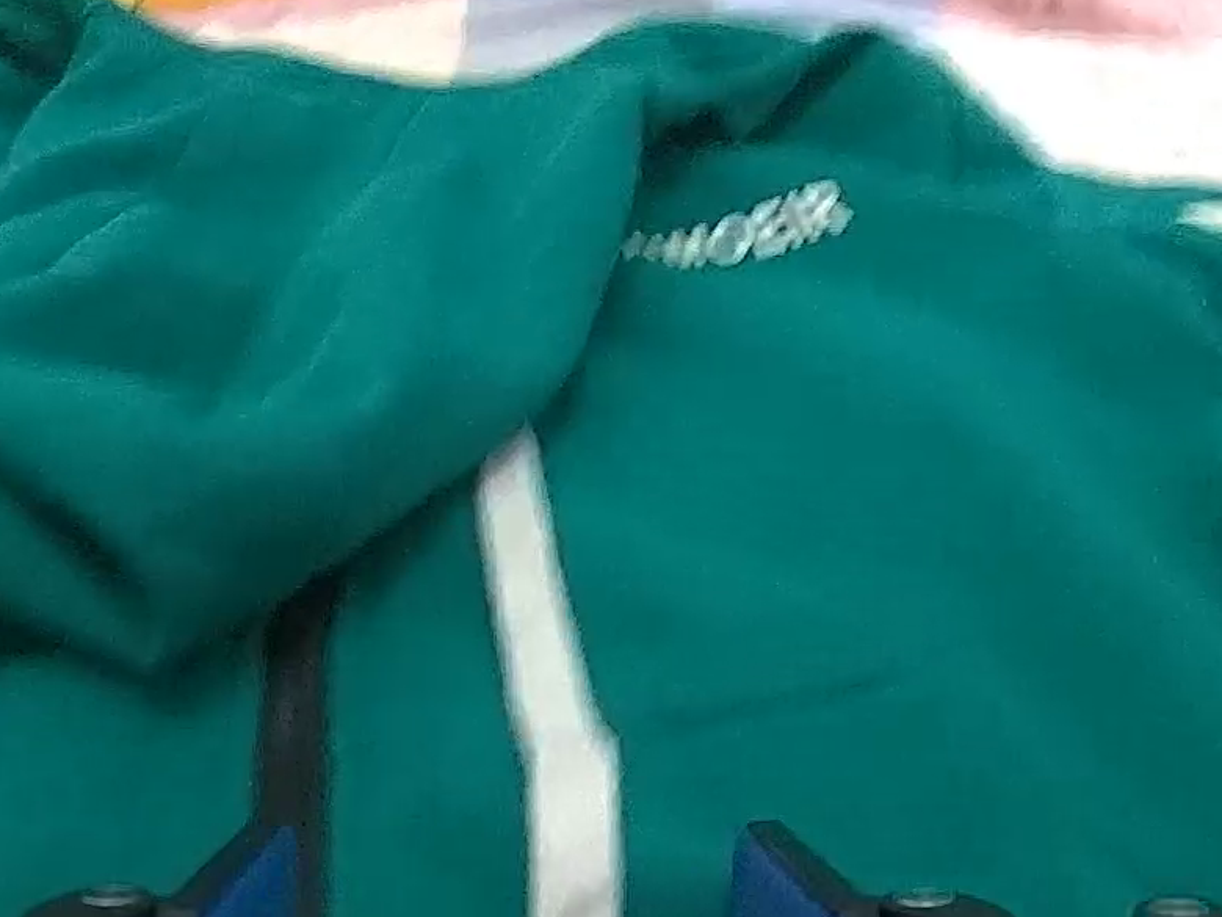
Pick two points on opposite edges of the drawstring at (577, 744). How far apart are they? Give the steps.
Physical size ≈ 1.6 cm
Opposite edges: (517, 750), (614, 741)
Size in the image = √((614 − 517)² + (750 − 741)²) = 97 px
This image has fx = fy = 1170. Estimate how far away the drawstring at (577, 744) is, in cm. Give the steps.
Depth = focal length × physical size / size in the image = 1170 × 1.6 / 97 = 19.3 cm
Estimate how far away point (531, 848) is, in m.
0.181
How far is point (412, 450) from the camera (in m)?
0.248
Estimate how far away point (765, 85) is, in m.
0.432
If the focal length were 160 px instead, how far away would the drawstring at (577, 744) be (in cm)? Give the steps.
Depth = focal length × physical size / size in the image = 160 × 1.6 / 97 = 2.6 cm
